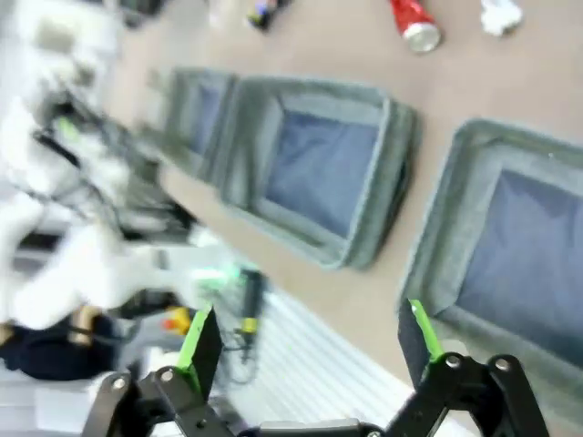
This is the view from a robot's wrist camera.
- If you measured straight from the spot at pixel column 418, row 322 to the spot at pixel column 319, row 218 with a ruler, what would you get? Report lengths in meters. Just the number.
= 0.383
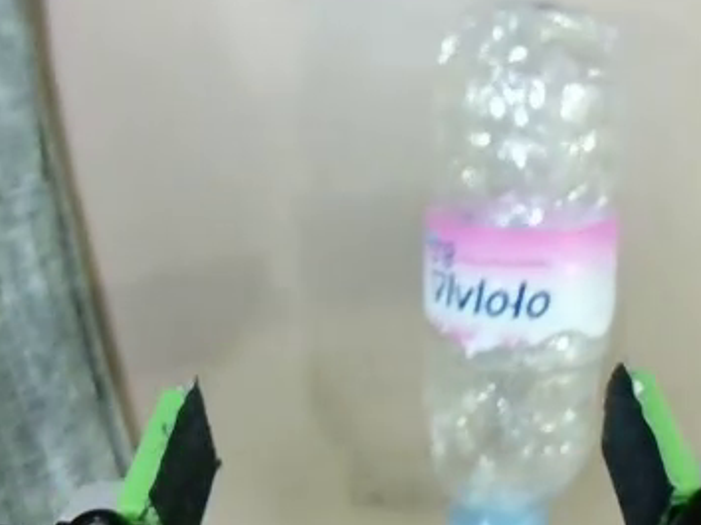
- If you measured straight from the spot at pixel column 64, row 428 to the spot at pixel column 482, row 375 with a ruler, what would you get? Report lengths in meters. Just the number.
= 0.133
